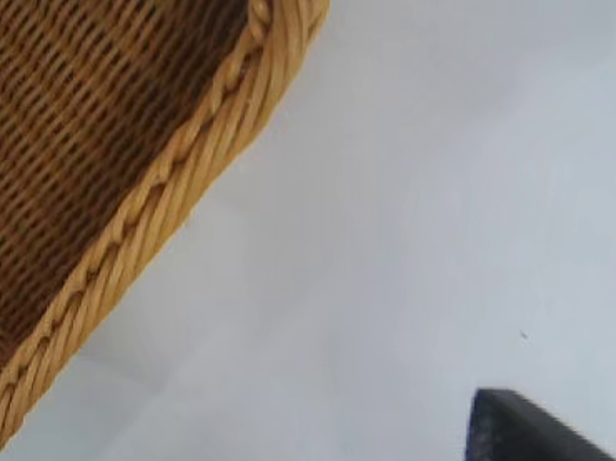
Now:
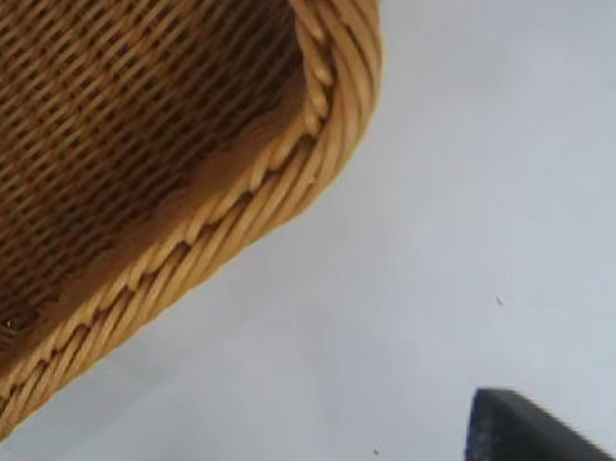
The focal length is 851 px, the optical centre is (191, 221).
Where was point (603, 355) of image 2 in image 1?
out of view
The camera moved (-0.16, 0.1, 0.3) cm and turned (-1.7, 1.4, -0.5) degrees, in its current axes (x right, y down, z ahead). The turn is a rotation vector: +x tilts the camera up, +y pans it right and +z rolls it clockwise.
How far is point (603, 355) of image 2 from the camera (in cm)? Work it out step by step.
Match in image 1: out of view, so can't triangulate
Depth by eye ≈ 24.1 cm
